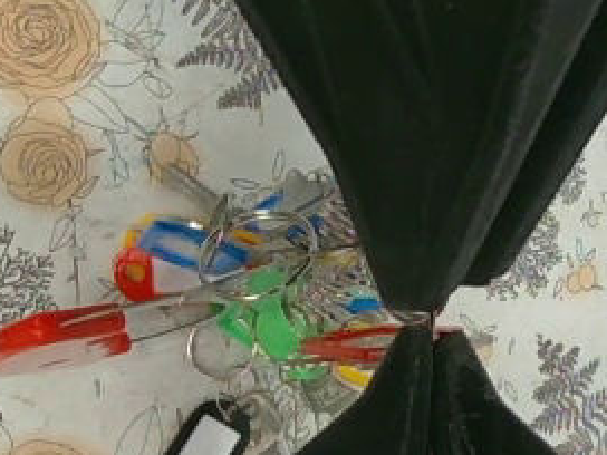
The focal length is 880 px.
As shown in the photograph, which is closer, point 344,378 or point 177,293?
point 177,293

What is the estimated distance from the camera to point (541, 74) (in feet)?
0.353

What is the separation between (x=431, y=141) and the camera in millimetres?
124

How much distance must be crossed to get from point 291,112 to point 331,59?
0.186 m

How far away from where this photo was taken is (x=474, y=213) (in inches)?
4.87

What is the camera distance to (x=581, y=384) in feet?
1.147

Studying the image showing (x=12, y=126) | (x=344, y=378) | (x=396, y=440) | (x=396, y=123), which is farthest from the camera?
(x=344, y=378)

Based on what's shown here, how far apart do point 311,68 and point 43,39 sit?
18.2 cm

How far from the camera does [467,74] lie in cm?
11.5

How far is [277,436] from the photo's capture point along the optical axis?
304mm

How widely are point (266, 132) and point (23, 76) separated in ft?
0.261

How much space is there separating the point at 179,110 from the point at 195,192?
0.093 feet

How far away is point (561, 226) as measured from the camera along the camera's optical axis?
354 mm

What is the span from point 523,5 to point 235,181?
216 mm

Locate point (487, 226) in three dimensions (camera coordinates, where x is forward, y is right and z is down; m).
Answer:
(0.128, 0.028, 0.000)

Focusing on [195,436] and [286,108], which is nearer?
[195,436]

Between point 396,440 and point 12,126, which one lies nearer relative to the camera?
point 396,440

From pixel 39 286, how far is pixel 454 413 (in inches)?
8.23

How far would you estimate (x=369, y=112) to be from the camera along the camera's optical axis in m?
0.131

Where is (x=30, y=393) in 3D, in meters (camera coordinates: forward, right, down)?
(0.282, -0.082, 0.051)

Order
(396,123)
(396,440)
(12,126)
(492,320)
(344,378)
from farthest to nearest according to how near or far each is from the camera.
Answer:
(492,320) → (344,378) → (12,126) → (396,123) → (396,440)

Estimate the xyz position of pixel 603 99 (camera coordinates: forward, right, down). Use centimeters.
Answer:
(12.6, 4.5, -1.9)

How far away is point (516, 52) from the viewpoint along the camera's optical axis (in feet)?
0.342
